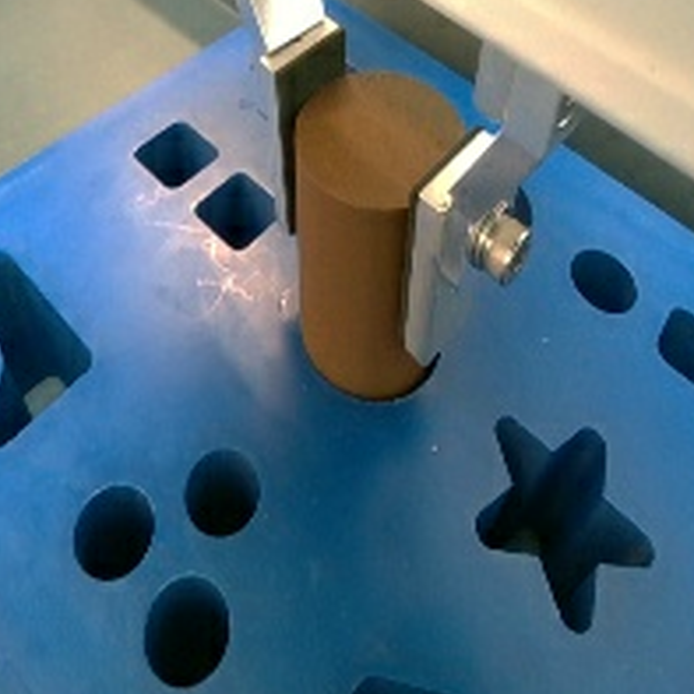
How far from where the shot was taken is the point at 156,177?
0.207 metres

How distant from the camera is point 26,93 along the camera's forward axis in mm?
286

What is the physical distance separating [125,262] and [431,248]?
4.16 inches

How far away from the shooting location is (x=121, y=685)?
11.0 centimetres

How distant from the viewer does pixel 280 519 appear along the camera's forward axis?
13.1 cm

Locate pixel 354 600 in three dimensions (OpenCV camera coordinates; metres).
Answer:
(0.002, 0.043, 0.123)

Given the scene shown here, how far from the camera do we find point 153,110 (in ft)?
0.683

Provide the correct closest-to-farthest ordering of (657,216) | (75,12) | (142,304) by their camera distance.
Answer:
(142,304), (657,216), (75,12)

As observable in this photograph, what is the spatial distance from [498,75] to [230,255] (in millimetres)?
100

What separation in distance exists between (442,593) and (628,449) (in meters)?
0.064

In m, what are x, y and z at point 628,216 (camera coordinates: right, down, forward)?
(0.103, -0.036, 0.201)

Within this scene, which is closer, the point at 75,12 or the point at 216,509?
the point at 216,509

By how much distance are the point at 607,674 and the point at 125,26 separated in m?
0.340

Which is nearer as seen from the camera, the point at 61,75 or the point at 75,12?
the point at 61,75

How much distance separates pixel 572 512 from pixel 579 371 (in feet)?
0.101

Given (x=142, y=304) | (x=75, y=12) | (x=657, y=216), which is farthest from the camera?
(x=75, y=12)

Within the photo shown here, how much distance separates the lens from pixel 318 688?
113 millimetres

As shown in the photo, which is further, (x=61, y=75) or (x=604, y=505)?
(x=61, y=75)

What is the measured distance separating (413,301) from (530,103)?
38 mm

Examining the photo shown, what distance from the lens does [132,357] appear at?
0.153 meters

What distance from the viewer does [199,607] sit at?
0.126 m

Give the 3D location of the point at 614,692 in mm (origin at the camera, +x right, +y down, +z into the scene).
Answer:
(59, 57, 119)

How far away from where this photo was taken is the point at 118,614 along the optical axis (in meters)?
0.117
